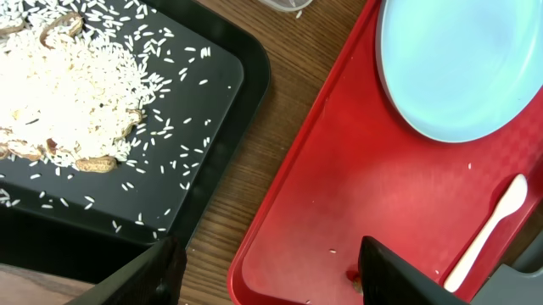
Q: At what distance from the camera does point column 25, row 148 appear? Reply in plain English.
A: Point column 25, row 148 sits about 17.7 cm away.
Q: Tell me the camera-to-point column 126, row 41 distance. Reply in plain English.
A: I'd estimate 17.8 cm.
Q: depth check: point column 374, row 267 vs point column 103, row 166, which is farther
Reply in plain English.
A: That's point column 103, row 166.
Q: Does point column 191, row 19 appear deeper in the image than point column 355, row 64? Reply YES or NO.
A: NO
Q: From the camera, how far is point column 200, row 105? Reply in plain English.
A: I'd estimate 20.1 cm.
